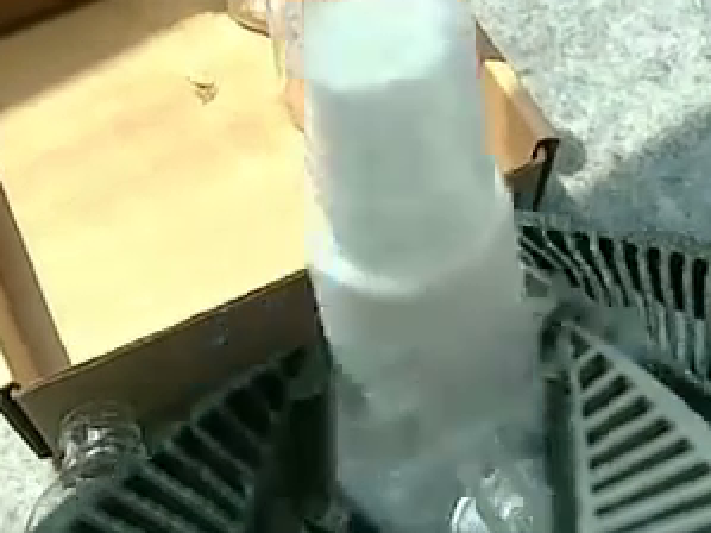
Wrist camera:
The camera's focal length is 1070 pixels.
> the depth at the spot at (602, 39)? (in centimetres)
33.3 centimetres
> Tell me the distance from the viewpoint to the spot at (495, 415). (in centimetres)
13.3 centimetres
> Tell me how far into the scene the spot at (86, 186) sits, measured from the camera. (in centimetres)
32.3 centimetres
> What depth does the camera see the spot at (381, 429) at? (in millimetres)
133 millimetres
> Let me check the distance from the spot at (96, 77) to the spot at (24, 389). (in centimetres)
12.3 centimetres
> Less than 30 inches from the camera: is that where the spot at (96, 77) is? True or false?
True
